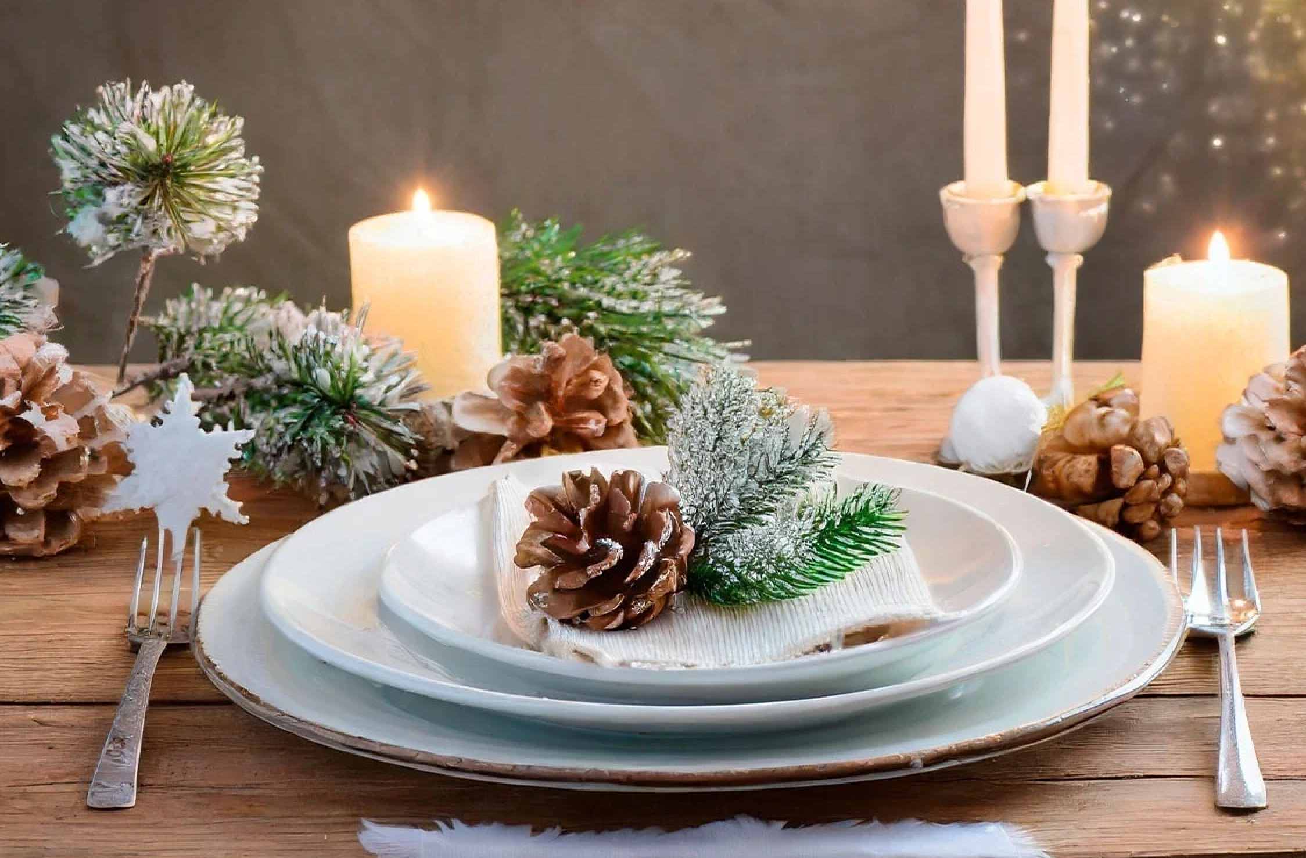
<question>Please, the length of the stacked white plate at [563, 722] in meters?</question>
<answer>0.271</answer>
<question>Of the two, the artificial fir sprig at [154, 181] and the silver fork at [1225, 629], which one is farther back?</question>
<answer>artificial fir sprig</answer>
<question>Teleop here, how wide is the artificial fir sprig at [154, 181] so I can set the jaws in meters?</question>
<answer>0.078</answer>
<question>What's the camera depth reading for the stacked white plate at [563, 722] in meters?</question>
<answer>0.554</answer>
